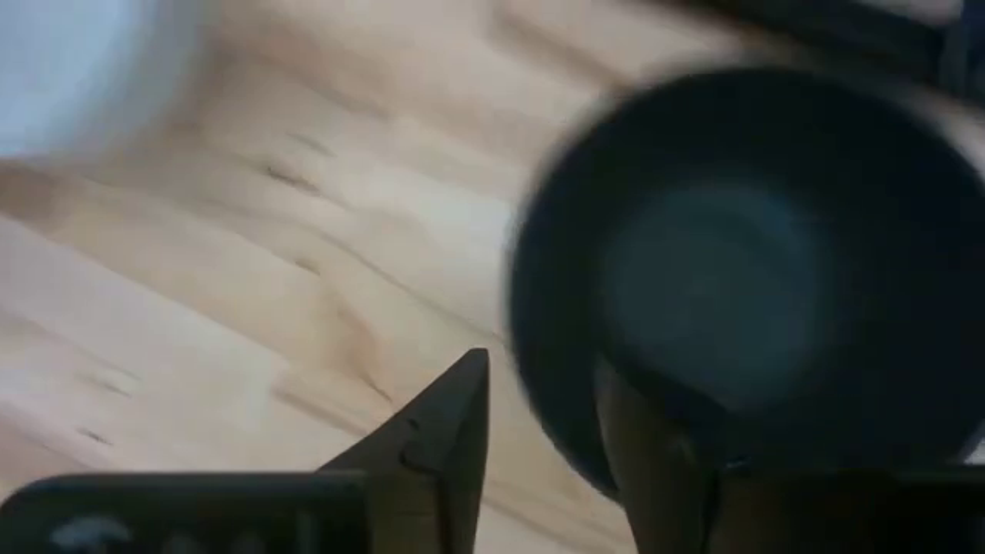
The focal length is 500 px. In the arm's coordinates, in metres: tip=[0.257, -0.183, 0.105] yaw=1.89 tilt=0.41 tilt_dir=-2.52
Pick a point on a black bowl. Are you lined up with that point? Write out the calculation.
Black bowl: pixel (750, 254)
Where the gripper would land: (552, 327)
Offset right in the image ≈ 0.081 m
Offset up in the image ≈ 0.031 m
Image right, in the arm's axes = (cos(yaw), sin(yaw)) = (cos(1.89), sin(1.89)) = (-0.314, 0.949)
Image up, in the arm's axes = (-sin(yaw), cos(yaw)) = (-0.949, -0.314)
Move = offset right × image right + offset up × image up = 0.081 × (-0.314, 0.949) + 0.031 × (-0.949, -0.314) = (-0.055, 0.067) m
Target = tip + move = (0.257, -0.183) + (-0.055, 0.067) = (0.202, -0.116) m
Distance to move = √((-0.055)² + 0.067²) = 0.087 m
Lined up (within 0.02 m)? 0.087 ≥ 0.02, so no
